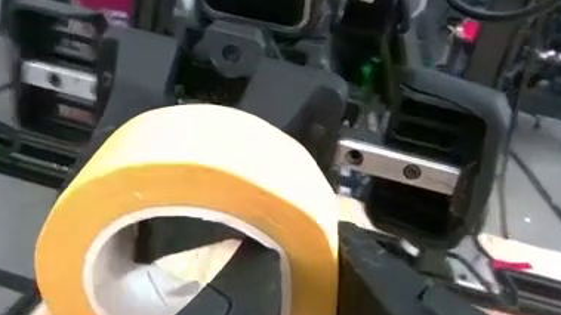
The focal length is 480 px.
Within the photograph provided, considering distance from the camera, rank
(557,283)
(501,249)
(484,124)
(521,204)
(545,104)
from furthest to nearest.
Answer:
(545,104), (521,204), (501,249), (557,283), (484,124)

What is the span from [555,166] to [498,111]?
163.83 inches

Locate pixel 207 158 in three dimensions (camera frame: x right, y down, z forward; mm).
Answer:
(-13, 0, 89)

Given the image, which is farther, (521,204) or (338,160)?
(521,204)

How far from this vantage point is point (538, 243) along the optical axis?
251.8cm

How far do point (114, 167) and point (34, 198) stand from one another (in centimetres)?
205.2

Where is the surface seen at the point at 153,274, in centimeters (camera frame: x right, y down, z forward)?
(-3.1, 2.8, 11.6)

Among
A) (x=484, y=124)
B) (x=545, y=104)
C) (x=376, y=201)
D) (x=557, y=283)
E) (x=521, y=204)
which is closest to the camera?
(x=484, y=124)

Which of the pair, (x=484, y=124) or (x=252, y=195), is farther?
(x=484, y=124)

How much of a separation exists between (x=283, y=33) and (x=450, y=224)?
0.090 metres

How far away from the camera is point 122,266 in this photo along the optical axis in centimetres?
10.8

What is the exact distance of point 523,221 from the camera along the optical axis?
2.725 metres

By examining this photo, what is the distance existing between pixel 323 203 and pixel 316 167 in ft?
0.038

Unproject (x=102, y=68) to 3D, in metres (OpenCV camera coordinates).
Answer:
(-0.059, -0.029, 0.158)

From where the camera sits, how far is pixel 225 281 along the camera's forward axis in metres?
0.076

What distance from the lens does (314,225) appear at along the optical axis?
90 millimetres

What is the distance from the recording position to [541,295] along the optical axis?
0.580 m

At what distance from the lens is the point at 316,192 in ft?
0.318

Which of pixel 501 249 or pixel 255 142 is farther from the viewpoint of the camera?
pixel 501 249

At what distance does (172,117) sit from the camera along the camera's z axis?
10.2 cm

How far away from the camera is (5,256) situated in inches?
61.38

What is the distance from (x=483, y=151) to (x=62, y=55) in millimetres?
155
